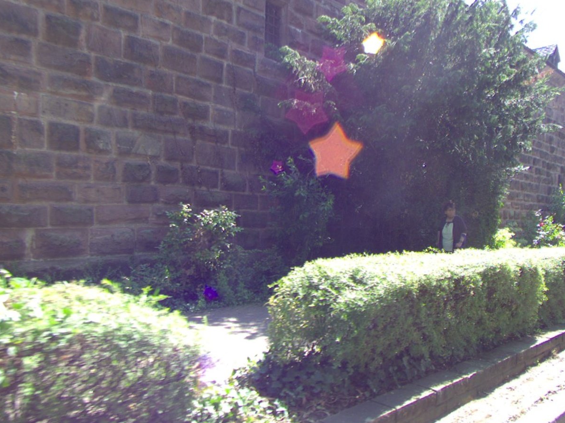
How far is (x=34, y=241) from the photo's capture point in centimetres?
702

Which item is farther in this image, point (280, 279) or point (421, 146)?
point (421, 146)

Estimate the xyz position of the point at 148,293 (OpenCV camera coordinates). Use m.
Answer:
(-1.98, 1.16, 6.74)

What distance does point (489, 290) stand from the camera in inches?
181

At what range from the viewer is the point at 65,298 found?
7036mm

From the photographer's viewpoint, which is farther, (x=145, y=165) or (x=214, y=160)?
(x=214, y=160)

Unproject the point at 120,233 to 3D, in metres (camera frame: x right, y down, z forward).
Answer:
(-2.85, 0.37, 7.97)

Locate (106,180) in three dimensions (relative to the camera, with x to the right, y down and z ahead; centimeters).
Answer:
(-305, -51, 787)

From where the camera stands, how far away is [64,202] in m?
7.32

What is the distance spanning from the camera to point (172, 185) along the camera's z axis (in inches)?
348

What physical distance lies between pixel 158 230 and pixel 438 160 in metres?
6.61

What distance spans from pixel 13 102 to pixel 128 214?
8.18 ft

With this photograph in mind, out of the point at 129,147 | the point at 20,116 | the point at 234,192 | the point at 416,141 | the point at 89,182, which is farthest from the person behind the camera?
the point at 234,192

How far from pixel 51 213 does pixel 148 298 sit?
2.20 m

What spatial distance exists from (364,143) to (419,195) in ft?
5.80

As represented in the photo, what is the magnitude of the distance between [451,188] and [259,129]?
520 cm

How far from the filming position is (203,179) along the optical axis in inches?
369

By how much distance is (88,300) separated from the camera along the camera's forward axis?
681 cm

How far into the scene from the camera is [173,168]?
873cm

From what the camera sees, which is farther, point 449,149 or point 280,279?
point 449,149

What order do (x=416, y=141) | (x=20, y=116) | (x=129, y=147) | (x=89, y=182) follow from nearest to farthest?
1. (x=20, y=116)
2. (x=89, y=182)
3. (x=129, y=147)
4. (x=416, y=141)

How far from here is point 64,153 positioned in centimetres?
735

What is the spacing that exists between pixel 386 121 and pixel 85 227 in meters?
5.66
